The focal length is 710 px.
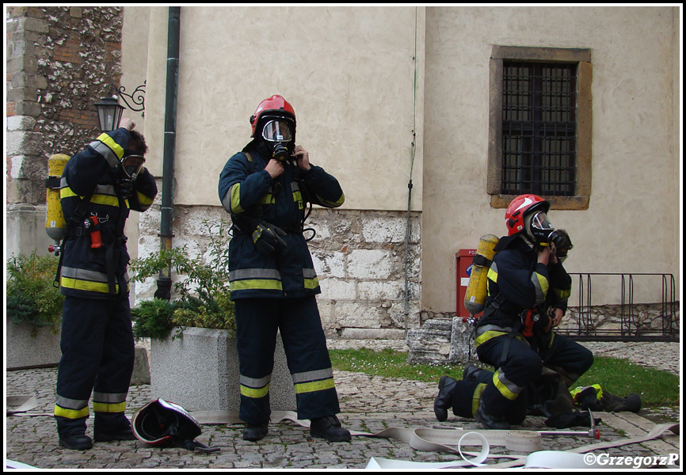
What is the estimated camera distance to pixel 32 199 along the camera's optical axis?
38.5 ft

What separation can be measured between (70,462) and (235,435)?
1.01 meters

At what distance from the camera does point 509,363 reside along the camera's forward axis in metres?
4.27

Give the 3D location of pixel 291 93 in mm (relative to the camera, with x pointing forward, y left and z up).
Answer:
(9211, 666, 1885)

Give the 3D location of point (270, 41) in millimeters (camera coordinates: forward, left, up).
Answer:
(9211, 945, 2557)

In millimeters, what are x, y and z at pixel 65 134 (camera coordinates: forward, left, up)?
(11891, 4674, 1740)

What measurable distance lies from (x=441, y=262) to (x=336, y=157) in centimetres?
207

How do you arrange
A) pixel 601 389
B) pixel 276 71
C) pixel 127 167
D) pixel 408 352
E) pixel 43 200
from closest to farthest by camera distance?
pixel 127 167
pixel 601 389
pixel 408 352
pixel 276 71
pixel 43 200

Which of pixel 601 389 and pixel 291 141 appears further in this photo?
pixel 601 389

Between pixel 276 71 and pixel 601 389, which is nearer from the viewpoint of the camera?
pixel 601 389

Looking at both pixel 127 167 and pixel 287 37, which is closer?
pixel 127 167

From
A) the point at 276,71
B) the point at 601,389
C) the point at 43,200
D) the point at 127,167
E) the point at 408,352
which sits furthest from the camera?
the point at 43,200

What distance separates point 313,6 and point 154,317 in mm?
5662

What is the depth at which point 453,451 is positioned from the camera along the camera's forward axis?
12.5 feet

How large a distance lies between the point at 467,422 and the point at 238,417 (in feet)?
4.93

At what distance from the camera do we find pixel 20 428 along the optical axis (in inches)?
175

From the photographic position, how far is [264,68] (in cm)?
920

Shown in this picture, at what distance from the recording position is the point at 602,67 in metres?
9.92

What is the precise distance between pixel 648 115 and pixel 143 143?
793cm

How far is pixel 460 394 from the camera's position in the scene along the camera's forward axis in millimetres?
4621

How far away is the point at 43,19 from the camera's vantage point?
11633 mm

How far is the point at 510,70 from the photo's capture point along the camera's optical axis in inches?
393

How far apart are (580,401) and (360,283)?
456 cm
